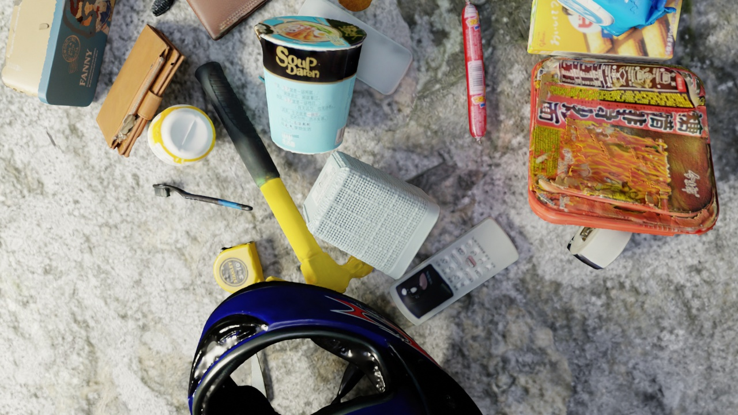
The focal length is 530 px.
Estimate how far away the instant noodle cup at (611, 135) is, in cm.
51.4
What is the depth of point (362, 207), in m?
0.510
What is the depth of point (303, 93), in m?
0.494
